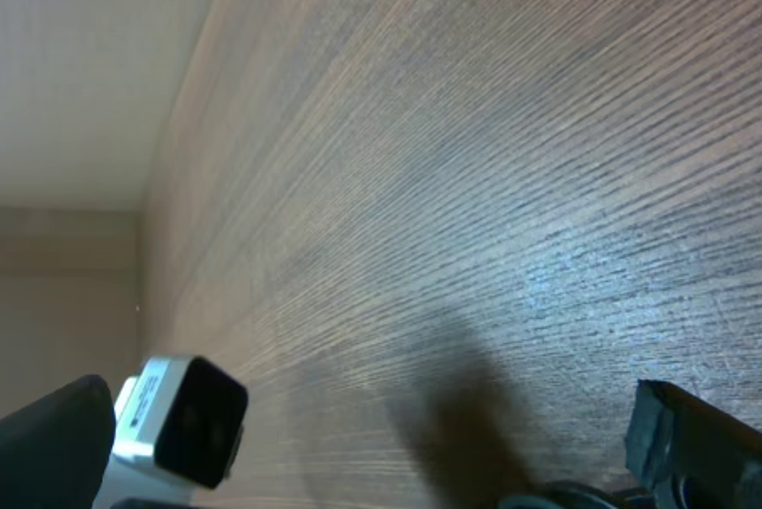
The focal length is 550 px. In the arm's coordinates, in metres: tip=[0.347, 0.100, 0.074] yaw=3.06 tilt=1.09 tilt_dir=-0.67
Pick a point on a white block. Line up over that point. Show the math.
White block: at (183, 407)
Going straight down, the gripper lands at: (664, 355)
Error right in the image ≈ -0.139 m
Error up in the image ≈ -0.033 m
Image right, in the arm's axes = (cos(yaw), sin(yaw)) = (cos(3.06), sin(3.06)) = (-0.997, 0.082)
Image up, in the arm's axes = (-sin(yaw), cos(yaw)) = (-0.082, -0.997)
Move = error right × image right + error up × image up = -0.139 × (-0.997, 0.082) + (-0.033) × (-0.082, -0.997) = (0.141, 0.022) m
Goal = tip + move = (0.347, 0.100) + (0.141, 0.022) = (0.488, 0.122) m
Length of the move = √(0.141² + 0.022²) = 0.143 m
Lined up before the move (within 0.02 m)? 0.143 ≥ 0.02, so no
